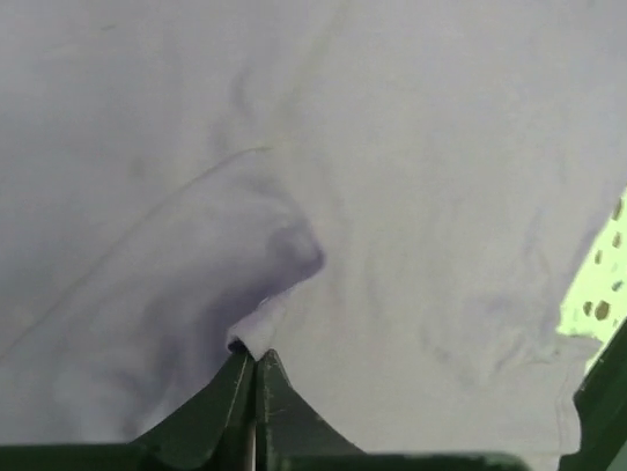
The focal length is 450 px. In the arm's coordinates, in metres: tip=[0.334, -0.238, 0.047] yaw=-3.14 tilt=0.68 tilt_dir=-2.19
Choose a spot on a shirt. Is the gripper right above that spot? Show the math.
Shirt: pixel (425, 174)
Going straight down, the gripper lands at: (222, 319)
Gap right in the picture ~ 0.099 m
Gap up in the picture ~ 0.054 m
Picture right, in the arm's axes = (cos(yaw), sin(yaw)) = (cos(-3.14), sin(-3.14)) = (-1.000, -0.002)
Picture up, in the arm's axes = (-sin(yaw), cos(yaw)) = (0.002, -1.000)
Move = gap right * picture right + gap up * picture up = 0.099 * (-1.000, -0.002) + 0.054 * (0.002, -1.000) = (-0.099, -0.054) m
New position = tip + move = (0.334, -0.238) + (-0.099, -0.054) = (0.235, -0.292) m
Distance to move = sqrt((-0.099)**2 + (-0.054)**2) = 0.113 m
Lined up (within 0.02 m)? 0.113 >= 0.02, so no
